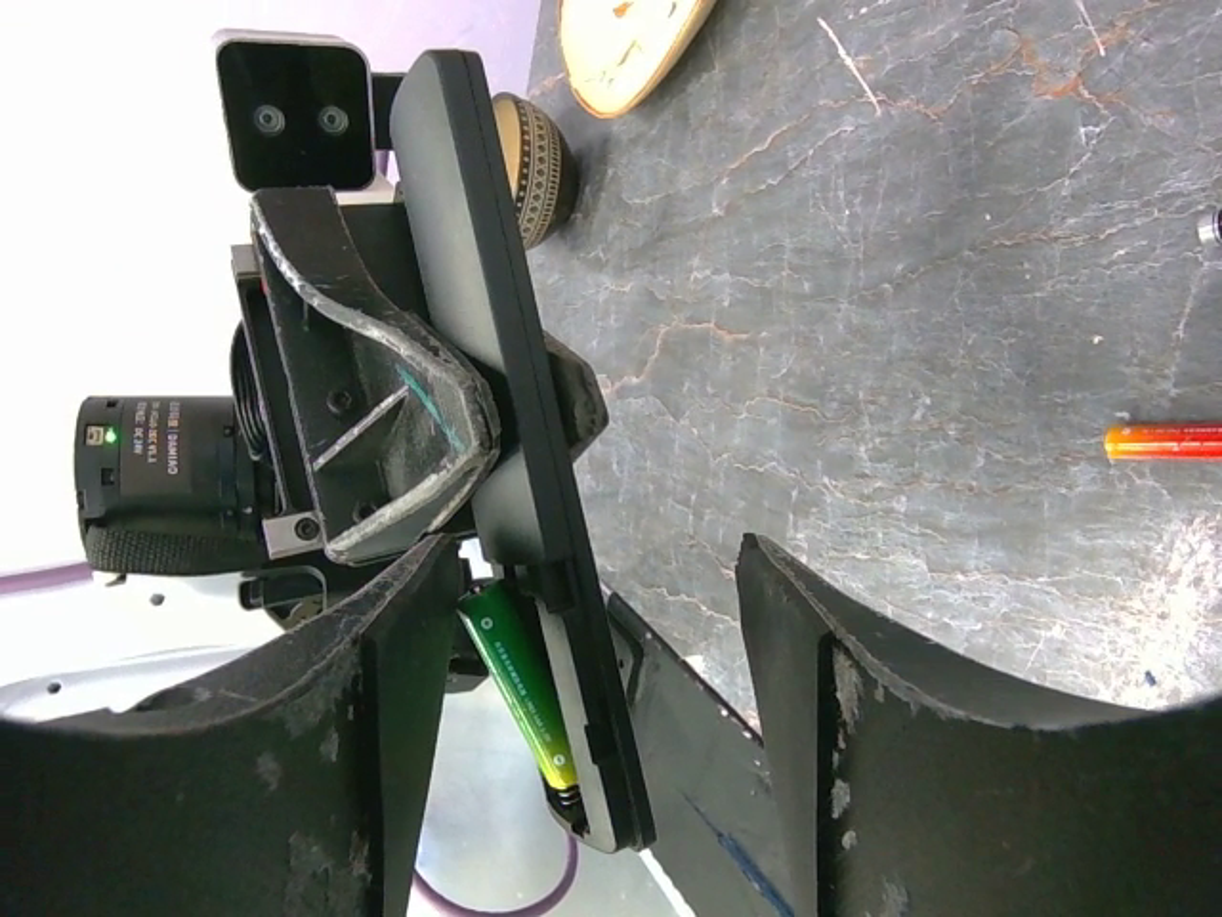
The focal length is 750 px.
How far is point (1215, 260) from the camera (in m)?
0.212
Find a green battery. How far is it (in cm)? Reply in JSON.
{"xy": [489, 616], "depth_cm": 14.6}
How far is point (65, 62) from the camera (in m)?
0.534
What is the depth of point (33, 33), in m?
0.521
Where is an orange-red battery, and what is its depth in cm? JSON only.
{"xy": [1194, 440], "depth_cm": 20.9}
